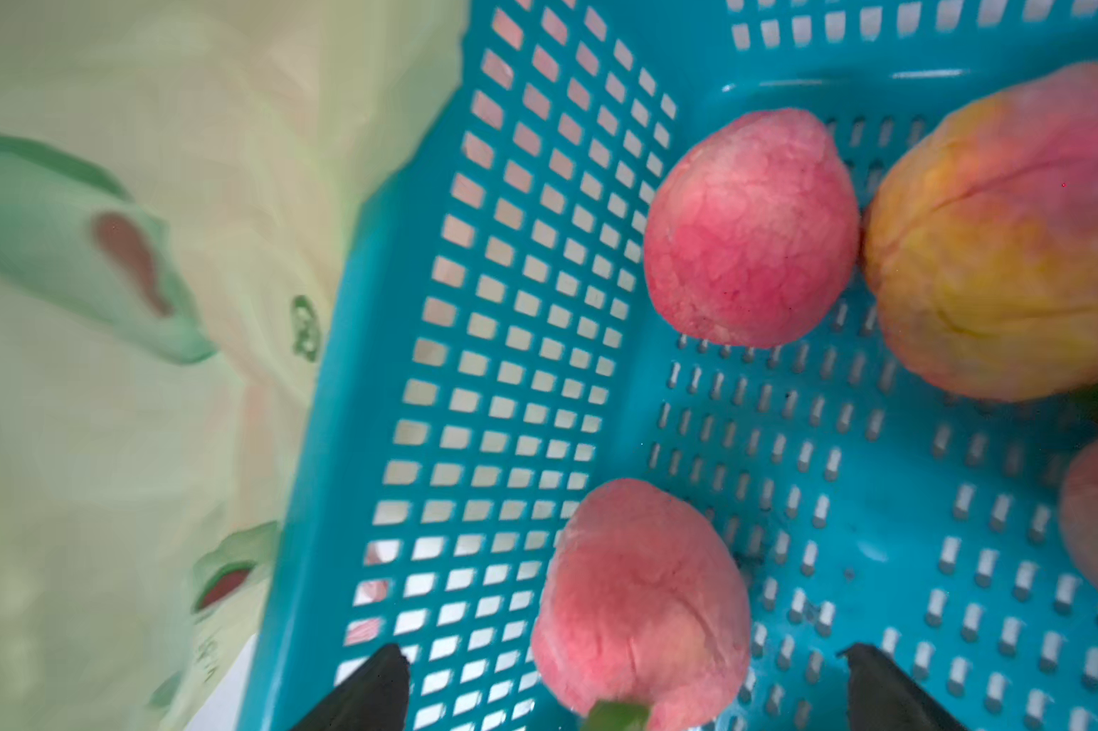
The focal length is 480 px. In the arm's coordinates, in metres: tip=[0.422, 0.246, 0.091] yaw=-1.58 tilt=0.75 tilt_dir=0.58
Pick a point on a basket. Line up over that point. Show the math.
Basket: pixel (523, 345)
Spot straight below the gripper: (679, 627)
Offset right in the image ≈ -0.051 m
Offset up in the image ≈ 0.075 m
Image right, in the arm's axes = (cos(yaw), sin(yaw)) = (cos(-1.58), sin(-1.58)) = (-0.009, -1.000)
Image up, in the arm's axes = (-sin(yaw), cos(yaw)) = (1.000, -0.009)
Move = offset right × image right + offset up × image up = -0.051 × (-0.009, -1.000) + 0.075 × (1.000, -0.009) = (0.075, 0.050) m
New position = tip + move = (0.422, 0.246) + (0.075, 0.050) = (0.497, 0.296) m
Distance to move = √(0.075² + 0.050²) = 0.090 m
Already lined up (within 0.02 m)? 0.090 ≥ 0.02, so no
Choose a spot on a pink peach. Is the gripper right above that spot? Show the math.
Pink peach: pixel (640, 605)
Spot straight below the gripper: (679, 627)
Offset right in the image ≈ -0.008 m
Offset up in the image ≈ 0.006 m
Image right, in the arm's axes = (cos(yaw), sin(yaw)) = (cos(-1.58), sin(-1.58)) = (-0.009, -1.000)
Image up, in the arm's axes = (-sin(yaw), cos(yaw)) = (1.000, -0.009)
Move = offset right × image right + offset up × image up = -0.008 × (-0.009, -1.000) + 0.006 × (1.000, -0.009) = (0.006, 0.008) m
New position = tip + move = (0.422, 0.246) + (0.006, 0.008) = (0.428, 0.254) m
Distance to move = √(0.006² + 0.008²) = 0.010 m
Lined up (within 0.02 m)? 0.010 < 0.02, so yes
